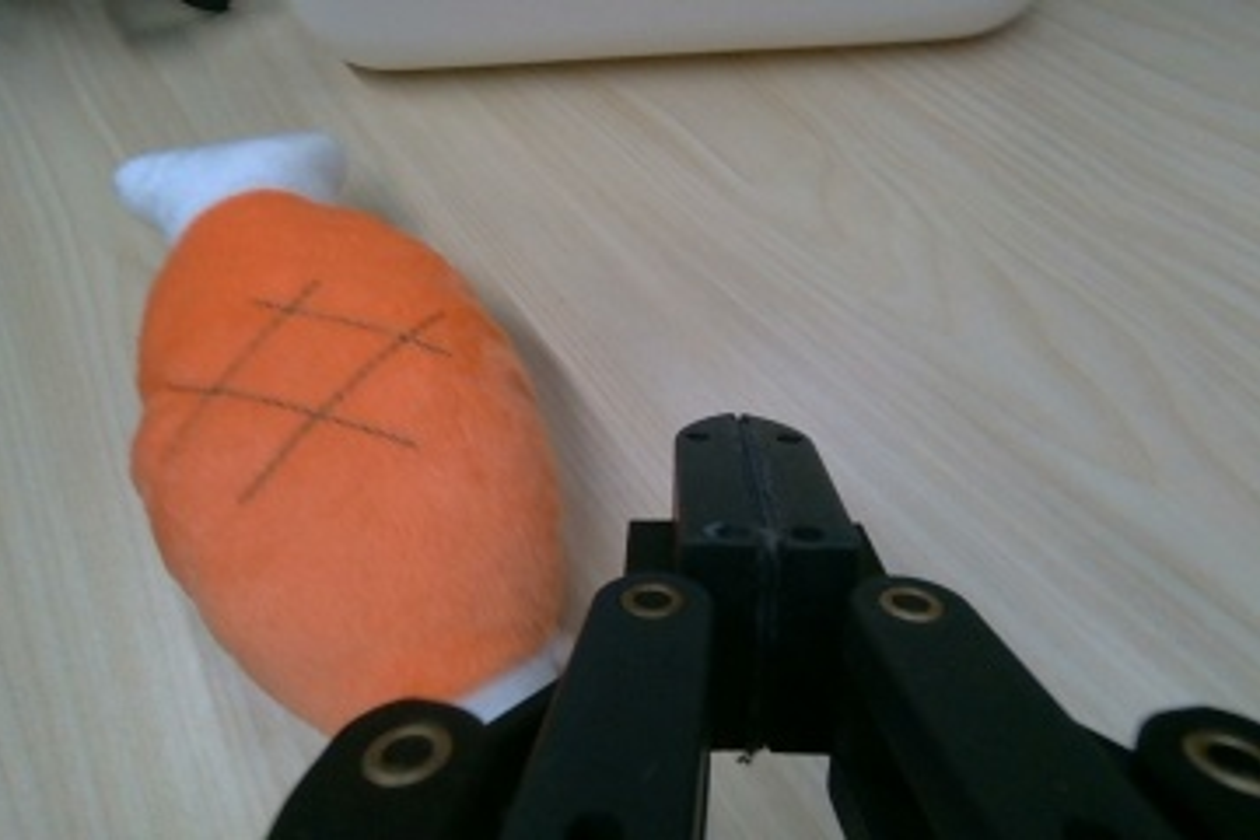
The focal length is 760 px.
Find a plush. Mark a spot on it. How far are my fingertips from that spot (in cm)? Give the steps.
Where the fingertips would meet: pixel (720, 464), depth ≈ 11.2 cm
Plush: pixel (344, 456), depth ≈ 13.2 cm
Ahead = object depth − fingertip depth = 13.2 − 11.2 = 2.0 cm
Right of the fingertips ≈ -6.4 cm
Down from the fingertips ≈ 0.0 cm
Total distance = √(ahead² + right² + down²) = √(2.0² + (-6.4)² + 0.0²) = 6.7 cm
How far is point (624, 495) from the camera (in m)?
0.175
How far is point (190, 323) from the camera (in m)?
0.149
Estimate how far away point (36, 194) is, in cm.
24.4
